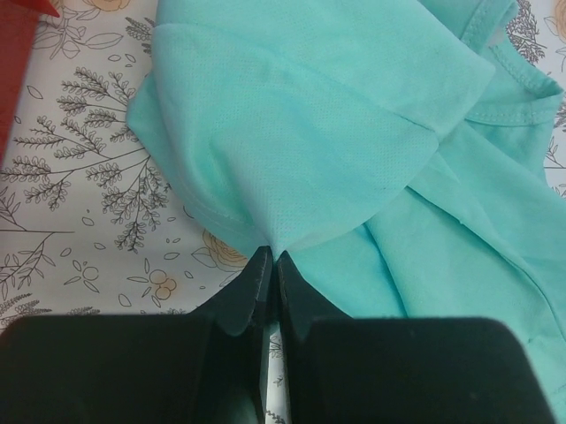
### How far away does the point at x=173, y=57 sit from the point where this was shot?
164 mm.

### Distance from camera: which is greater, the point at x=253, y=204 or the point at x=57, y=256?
The point at x=57, y=256.

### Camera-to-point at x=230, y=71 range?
171 mm.

